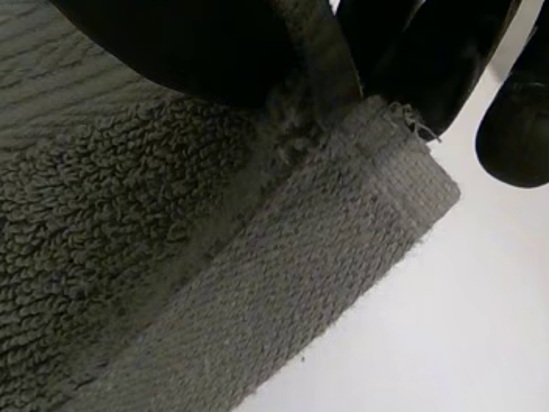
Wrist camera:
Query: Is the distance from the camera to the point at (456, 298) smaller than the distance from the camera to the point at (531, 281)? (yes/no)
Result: yes
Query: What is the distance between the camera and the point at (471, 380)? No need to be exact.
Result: 31 cm
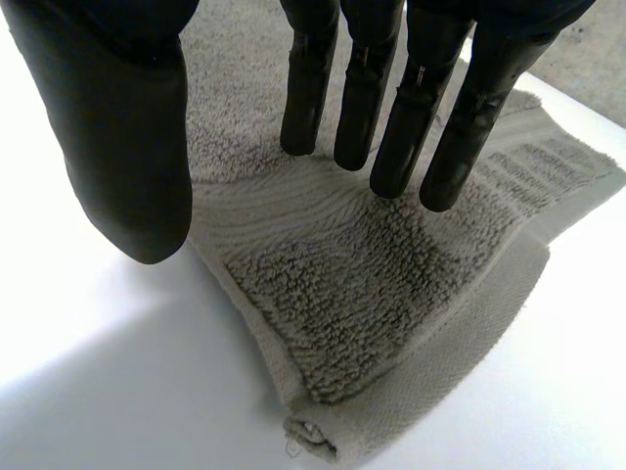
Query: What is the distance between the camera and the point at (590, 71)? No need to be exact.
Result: 56 cm
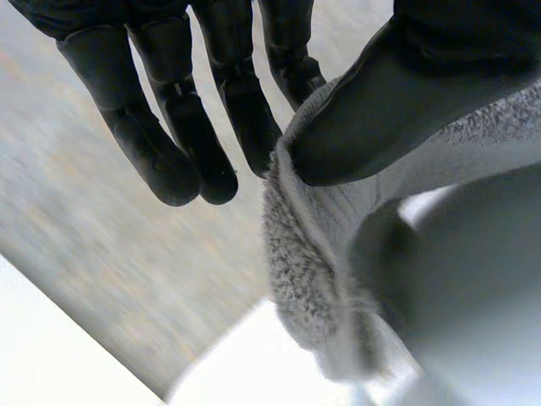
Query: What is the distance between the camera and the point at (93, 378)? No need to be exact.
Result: 49 cm
